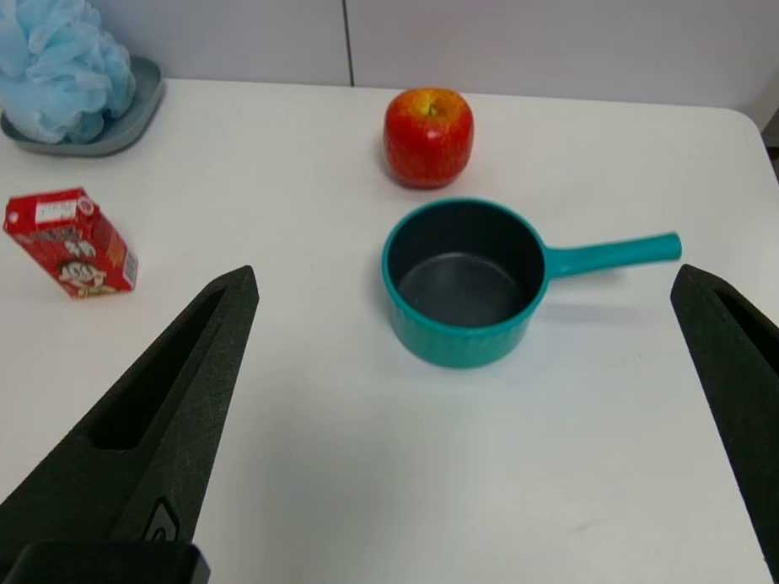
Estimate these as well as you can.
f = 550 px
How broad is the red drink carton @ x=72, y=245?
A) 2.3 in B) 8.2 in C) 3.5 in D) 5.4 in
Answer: A
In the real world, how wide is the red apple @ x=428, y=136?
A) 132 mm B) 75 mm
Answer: B
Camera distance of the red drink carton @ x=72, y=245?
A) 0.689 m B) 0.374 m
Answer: B
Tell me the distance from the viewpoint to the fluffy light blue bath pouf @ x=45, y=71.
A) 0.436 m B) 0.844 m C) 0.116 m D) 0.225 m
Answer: A
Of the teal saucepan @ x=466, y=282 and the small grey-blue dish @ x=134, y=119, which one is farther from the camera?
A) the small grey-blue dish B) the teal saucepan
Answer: A
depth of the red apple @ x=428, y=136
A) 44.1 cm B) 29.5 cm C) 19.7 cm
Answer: A
